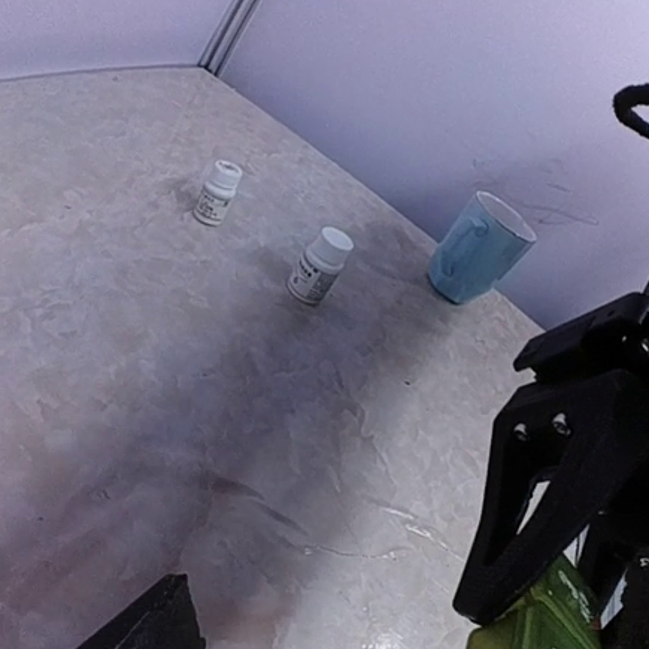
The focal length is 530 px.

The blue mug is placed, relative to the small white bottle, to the right in this shot.
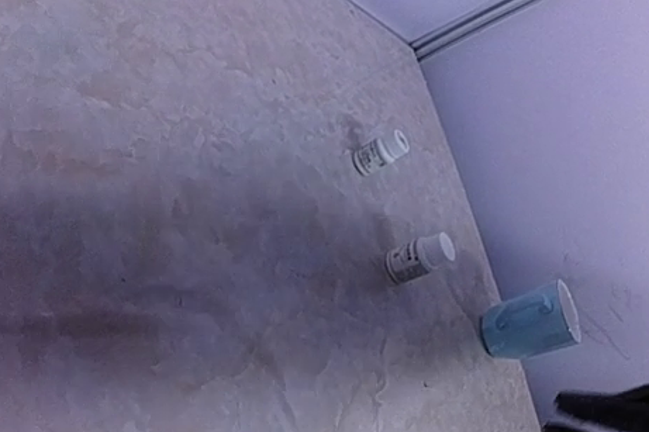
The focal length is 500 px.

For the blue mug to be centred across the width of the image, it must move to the left.
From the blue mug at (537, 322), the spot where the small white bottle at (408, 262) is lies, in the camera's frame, 15.2 cm to the left, 7.5 cm up and 10.3 cm back.
